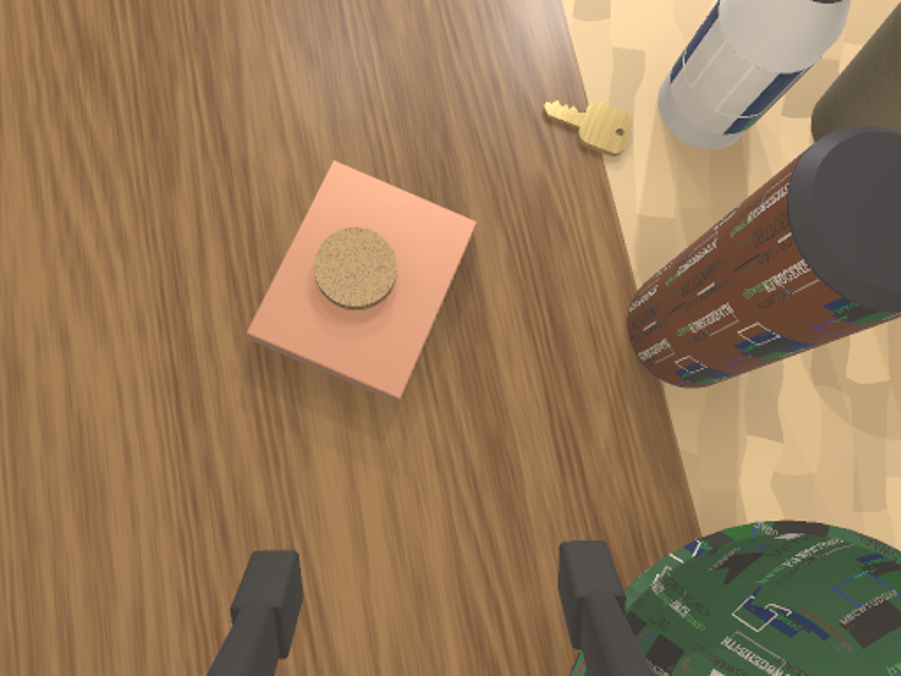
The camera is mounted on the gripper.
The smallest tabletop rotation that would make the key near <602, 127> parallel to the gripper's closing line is 21°.
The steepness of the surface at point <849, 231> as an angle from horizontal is 0°.
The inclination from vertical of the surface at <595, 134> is 89°.
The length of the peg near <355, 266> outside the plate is 0.006 metres.
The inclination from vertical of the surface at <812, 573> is 35°.
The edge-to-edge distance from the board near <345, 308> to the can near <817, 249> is 0.075 metres.
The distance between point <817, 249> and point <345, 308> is 0.172 metres.
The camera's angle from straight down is 14°.
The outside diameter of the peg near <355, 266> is 0.033 metres.
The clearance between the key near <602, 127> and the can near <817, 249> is 0.059 metres.
